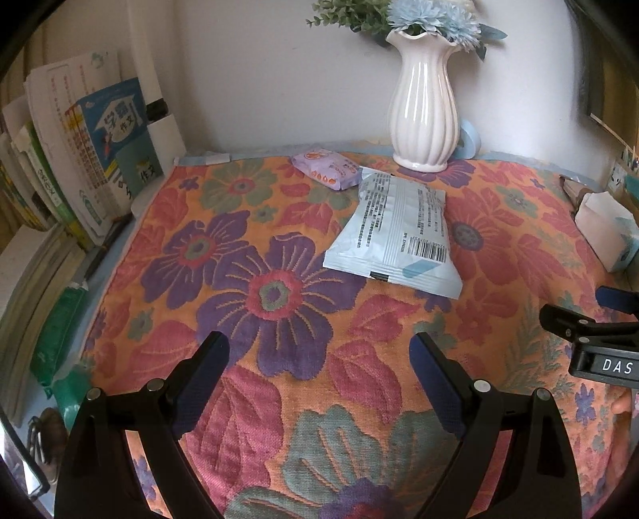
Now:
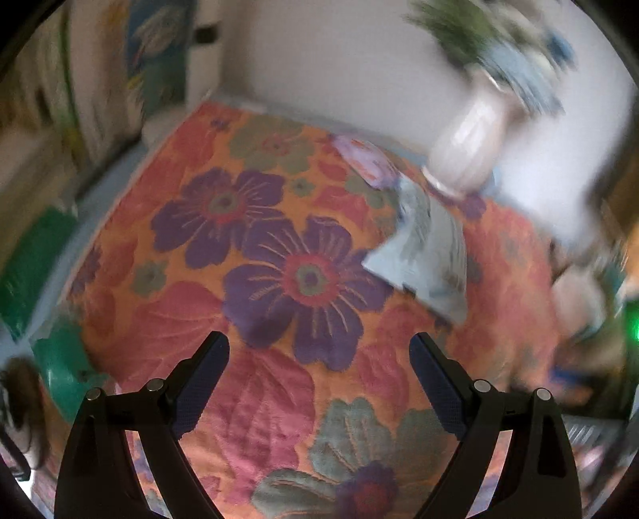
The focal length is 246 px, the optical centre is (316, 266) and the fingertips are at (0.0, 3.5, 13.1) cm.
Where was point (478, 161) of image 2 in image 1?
[437, 123]
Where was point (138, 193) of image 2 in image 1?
[130, 260]
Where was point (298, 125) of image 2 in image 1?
[259, 161]
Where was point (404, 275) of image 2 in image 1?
[368, 262]
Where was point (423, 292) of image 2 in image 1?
[397, 274]
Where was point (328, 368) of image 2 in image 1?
[295, 379]
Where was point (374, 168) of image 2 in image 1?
[332, 171]
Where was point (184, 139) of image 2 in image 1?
[161, 205]
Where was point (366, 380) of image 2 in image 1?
[340, 385]
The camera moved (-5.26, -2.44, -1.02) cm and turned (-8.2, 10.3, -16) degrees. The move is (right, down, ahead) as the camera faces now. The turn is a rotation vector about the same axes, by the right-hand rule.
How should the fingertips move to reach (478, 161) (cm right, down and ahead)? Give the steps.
Same point in image 1: (437, 123)
Lens distortion: too large to triangulate
Depth ≈ 21.5 cm
Right of the camera ≈ 18.3 cm
Down from the camera ≈ -12.0 cm
Offset = (right, down, depth) − fingertips = (18.3, -12.0, 21.5) − (0.0, 3.5, 13.1) = (18.3, -15.5, 8.4) cm
If I closed now, would that point be between the fingertips? no
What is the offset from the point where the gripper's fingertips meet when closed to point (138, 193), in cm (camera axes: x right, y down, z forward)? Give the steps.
Same point in image 1: (130, 260)
Lens distortion: too large to triangulate
Depth ≈ 16.1 cm
Right of the camera ≈ -15.1 cm
Down from the camera ≈ -6.2 cm
Offset = (right, down, depth) − fingertips = (-15.1, -6.2, 16.1) − (0.0, 3.5, 13.1) = (-15.1, -9.7, 3.0) cm
If I closed now, would that point be between the fingertips? no
